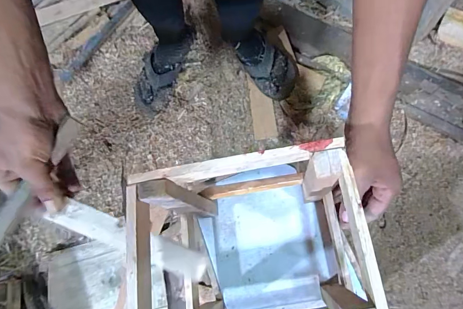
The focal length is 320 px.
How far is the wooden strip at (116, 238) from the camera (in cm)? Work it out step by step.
Endpoints: (45, 212), (203, 277)
Actual size ≈ 18.2 cm
Size in the image = √((203 − 45)² + (277 − 212)²) = 171 px
Distance = focal length × actual size ÷ size in the image = 320 × 18.2 ÷ 171 = 34.1 cm
